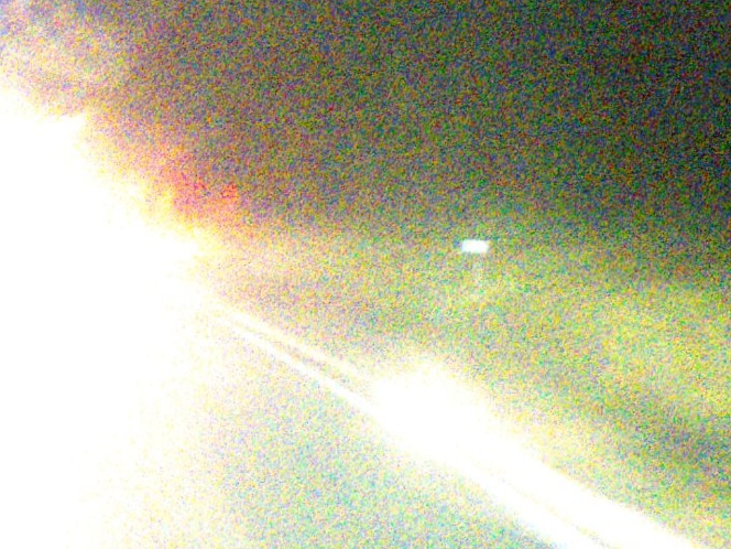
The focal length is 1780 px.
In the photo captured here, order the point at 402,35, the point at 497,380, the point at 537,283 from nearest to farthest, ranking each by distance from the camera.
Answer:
the point at 497,380
the point at 537,283
the point at 402,35

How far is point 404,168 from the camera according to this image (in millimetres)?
37472

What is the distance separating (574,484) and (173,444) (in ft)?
9.39

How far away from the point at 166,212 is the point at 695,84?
7071 millimetres

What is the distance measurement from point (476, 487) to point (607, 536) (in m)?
1.86

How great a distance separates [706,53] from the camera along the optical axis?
24124 millimetres

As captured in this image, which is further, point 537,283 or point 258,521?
point 537,283

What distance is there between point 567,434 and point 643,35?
14.2 m

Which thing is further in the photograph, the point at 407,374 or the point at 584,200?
the point at 584,200

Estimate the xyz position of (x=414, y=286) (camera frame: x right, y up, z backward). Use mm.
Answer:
(648, -140, -24363)

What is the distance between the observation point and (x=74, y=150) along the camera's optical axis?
902 inches

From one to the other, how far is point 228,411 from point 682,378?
10.8ft

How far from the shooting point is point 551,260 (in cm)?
2267

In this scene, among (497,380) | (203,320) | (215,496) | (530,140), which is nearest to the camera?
(215,496)

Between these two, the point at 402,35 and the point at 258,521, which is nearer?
the point at 258,521

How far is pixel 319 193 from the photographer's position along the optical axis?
155 ft

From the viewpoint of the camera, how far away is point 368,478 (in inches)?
406

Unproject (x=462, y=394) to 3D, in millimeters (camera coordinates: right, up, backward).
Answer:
(725, -852, -13579)

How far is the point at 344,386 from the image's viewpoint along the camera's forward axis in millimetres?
15806

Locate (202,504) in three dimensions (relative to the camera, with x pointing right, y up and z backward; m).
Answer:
(-0.85, -1.13, -9.19)

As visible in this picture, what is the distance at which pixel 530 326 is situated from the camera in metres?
17.8

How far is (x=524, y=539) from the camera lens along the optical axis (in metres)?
8.80

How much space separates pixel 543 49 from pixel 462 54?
6.40 m
